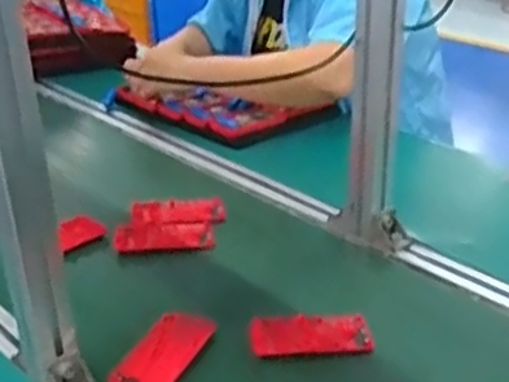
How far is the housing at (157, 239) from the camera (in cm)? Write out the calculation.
Edges: (112, 239), (214, 238)
Physical span ≈ 13.1 cm
Apparent span = √((214 − 112)² + (239 − 238)²) = 102 px
Focal length ≈ 810 px
Distance = focal length × physical span ÷ apparent span = 810 × 13.1 ÷ 102 = 104.0 cm
